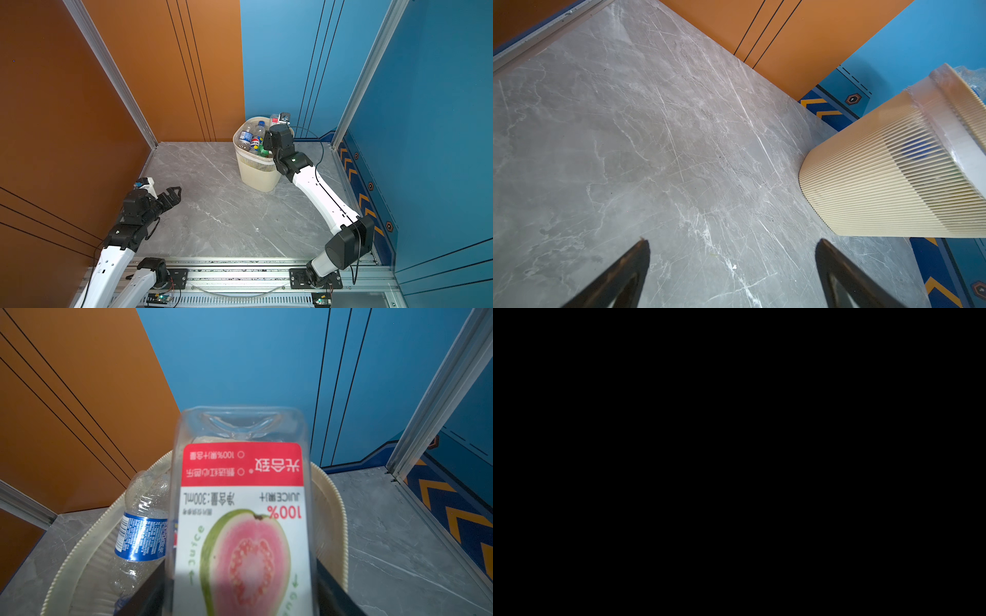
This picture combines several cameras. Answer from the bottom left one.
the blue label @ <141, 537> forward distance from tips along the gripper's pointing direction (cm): 7.2
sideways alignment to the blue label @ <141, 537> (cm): left by 10.6
